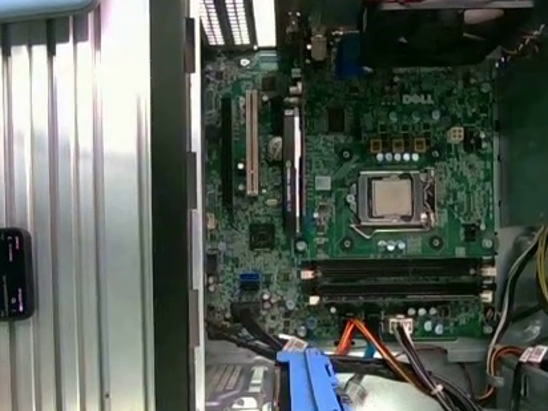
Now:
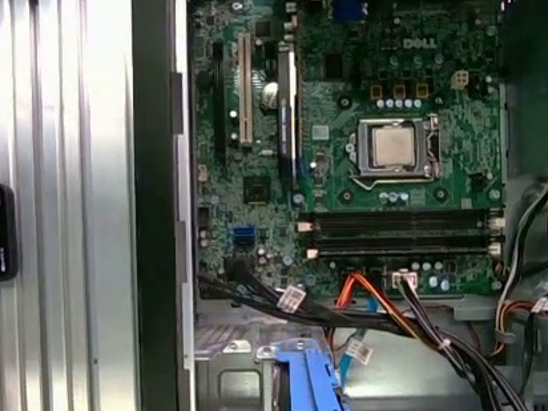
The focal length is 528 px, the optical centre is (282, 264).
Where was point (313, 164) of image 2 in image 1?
[315, 213]
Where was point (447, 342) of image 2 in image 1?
[439, 387]
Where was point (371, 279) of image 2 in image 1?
[369, 325]
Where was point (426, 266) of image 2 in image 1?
[421, 311]
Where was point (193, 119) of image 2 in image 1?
[203, 169]
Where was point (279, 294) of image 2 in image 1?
[283, 343]
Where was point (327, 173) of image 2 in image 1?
[329, 222]
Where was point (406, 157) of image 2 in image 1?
[403, 208]
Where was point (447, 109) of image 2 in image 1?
[443, 162]
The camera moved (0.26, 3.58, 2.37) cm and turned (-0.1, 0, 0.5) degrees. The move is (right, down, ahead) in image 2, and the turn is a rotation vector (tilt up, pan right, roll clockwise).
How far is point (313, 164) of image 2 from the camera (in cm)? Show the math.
Same point in image 1: (315, 213)
Lens distortion: small
With the camera's turn undone = (315, 213) rotated by (0.1, 0, -0.5) degrees = (315, 212)
Parallax in y = 212 − 164 = 48 px
Pixels from centre = 212 − 264 = -52 px
Depth = (focal length × move down − pixels from centre × move ahead) ÷ parallax = (528 × 3.58 − (-52) × 2.37) ÷ 48 = (1890.24 − (-123.24)) ÷ 48 = 2013.48 ÷ 48 = 41.9 cm
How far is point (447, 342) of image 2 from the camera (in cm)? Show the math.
Same point in image 1: (439, 387)
Lens distortion: small
With the camera's turn undone = (439, 387) rotated by (0.1, 0, -0.5) degrees = (440, 385)
Parallax in y = 385 − 342 = 43 px
Pixels from centre = 385 − 264 = 121 px
Depth = (focal length × move down − pixels from centre × move ahead) ÷ parallax = (528 × 3.58 − 121 × 2.37) ÷ 43 = (1890.24 − 286.77) ÷ 43 = 1603.47 ÷ 43 = 37.3 cm
